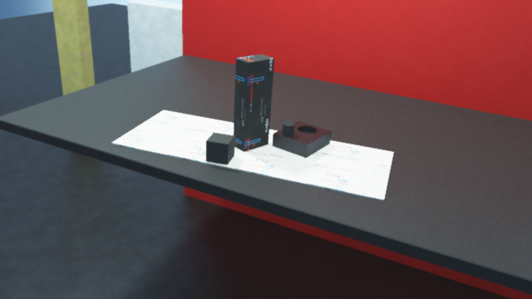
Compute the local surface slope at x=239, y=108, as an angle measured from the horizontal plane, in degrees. Roughly 90 deg
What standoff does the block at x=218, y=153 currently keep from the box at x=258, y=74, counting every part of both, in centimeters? Roughly 2.9 cm
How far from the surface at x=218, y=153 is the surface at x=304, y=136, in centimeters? Roughly 21.5 cm
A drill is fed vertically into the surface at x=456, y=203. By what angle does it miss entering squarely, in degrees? Roughly 0 deg
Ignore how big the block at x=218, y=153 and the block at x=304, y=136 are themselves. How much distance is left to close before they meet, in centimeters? Roughly 10.6 cm
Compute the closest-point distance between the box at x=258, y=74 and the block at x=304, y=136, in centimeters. Roughly 1.0 cm
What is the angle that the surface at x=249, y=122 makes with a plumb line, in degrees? Roughly 0 deg
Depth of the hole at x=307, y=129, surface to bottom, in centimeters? Roughly 1.4 cm
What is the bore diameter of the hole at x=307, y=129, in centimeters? Roughly 4.7 cm
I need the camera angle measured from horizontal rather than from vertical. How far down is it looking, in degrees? Roughly 25 deg
